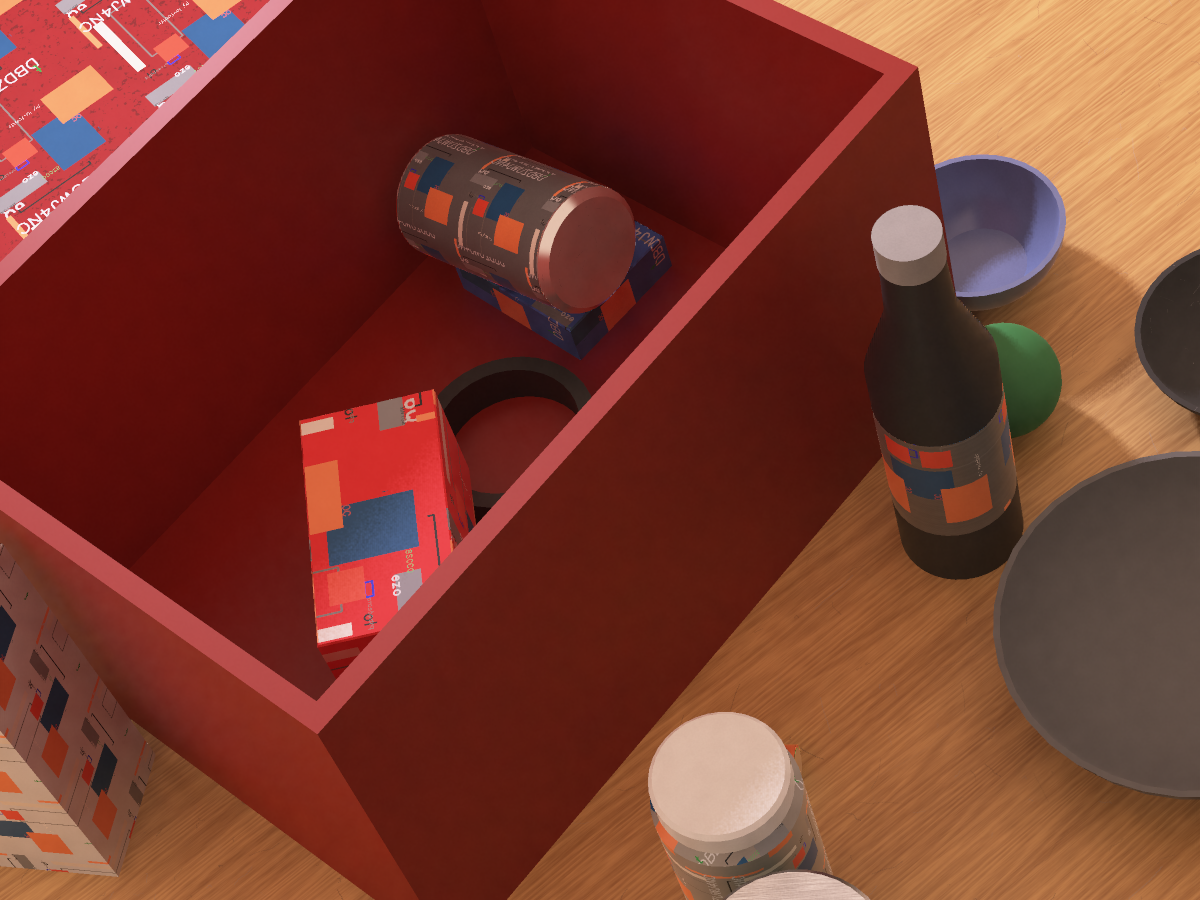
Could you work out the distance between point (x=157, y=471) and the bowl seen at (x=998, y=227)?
0.45 meters

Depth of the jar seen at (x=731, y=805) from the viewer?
1.11 meters

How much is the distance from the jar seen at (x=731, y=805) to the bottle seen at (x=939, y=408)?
0.21 meters

